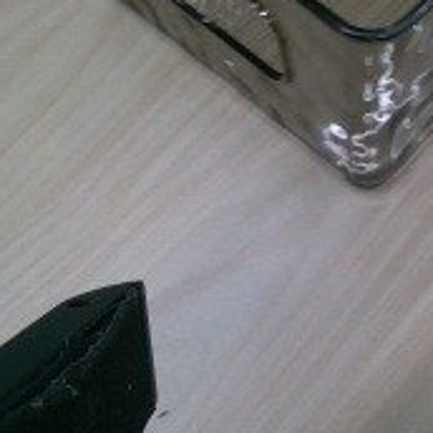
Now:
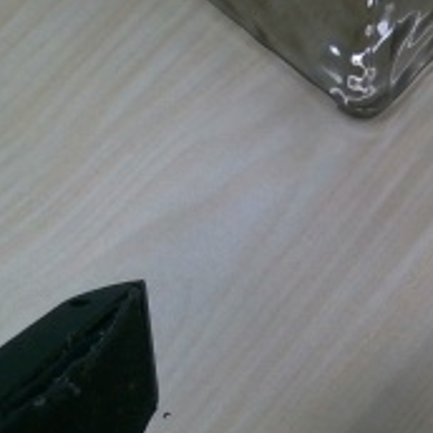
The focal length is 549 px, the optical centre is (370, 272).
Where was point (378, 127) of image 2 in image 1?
[382, 195]
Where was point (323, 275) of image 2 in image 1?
[330, 334]
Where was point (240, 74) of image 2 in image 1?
[257, 149]
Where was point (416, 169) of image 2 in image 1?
[417, 235]
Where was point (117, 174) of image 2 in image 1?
[144, 241]
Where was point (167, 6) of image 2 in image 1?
[193, 89]
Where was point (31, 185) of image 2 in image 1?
[68, 250]
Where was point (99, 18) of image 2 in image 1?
[133, 101]
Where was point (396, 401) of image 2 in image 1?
out of view
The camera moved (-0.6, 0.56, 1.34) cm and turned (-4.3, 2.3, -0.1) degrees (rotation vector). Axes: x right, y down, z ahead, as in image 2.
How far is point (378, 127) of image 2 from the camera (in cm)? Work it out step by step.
Same point in image 1: (382, 195)
Lens distortion: small
Corrected for the turn = (382, 195) rotated by (4.3, -2.3, 0.1) degrees = (360, 152)
Parallax in y = 152 - 127 = 25 px
Pixels from centre = 152 - 272 = -120 px
Depth = (focal length × move down - pixels from centre × move ahead) / parallax = (549 × 0.56 - (-120) × 1.34) / 25 = (307.44 - (-160.8)) / 25 = 468.24 / 25 = 18.7 cm
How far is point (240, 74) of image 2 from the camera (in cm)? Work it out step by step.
Same point in image 1: (257, 149)
Lens distortion: small
Corrected for the turn = (257, 149) rotated by (4.3, -2.3, 0.1) degrees = (232, 103)
Parallax in y = 103 - 74 = 29 px
Pixels from centre = 103 - 272 = -169 px
Depth = (focal length × move down - pixels from centre × move ahead) / parallax = (549 × 0.56 - (-169) × 1.34) / 29 = (307.44 - (-226.46)) / 29 = 533.9 / 29 = 18.4 cm
